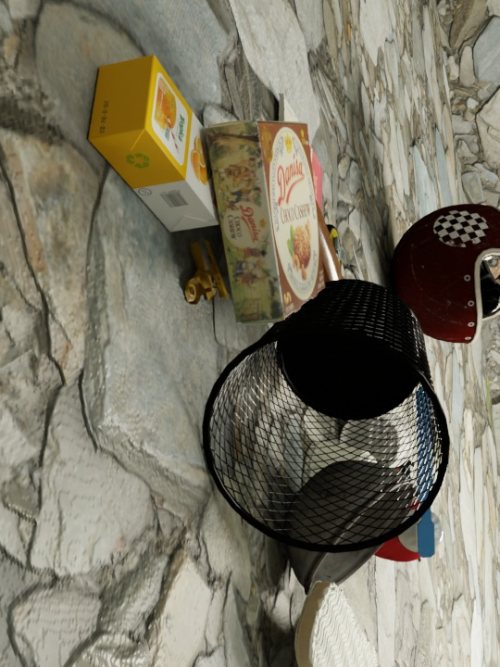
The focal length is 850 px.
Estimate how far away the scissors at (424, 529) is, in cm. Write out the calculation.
Edge pixels: (418, 432), (412, 561)
True size across the line of sight ≈ 16.4 cm
Size in the image = √((418 - 412)² + (561 - 432)²) = 129 px
Depth = focal length × true size / size in the image = 850 × 16.4 / 129 = 108.1 cm
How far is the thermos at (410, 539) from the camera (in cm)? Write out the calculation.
Edge pixels: (380, 558), (436, 515)
True size across the line of sight ≈ 8.0 cm
Size in the image = √((436 - 380)² + (558 - 515)²) = 71 px
Depth = focal length × true size / size in the image = 850 × 8.0 / 71 = 95.8 cm
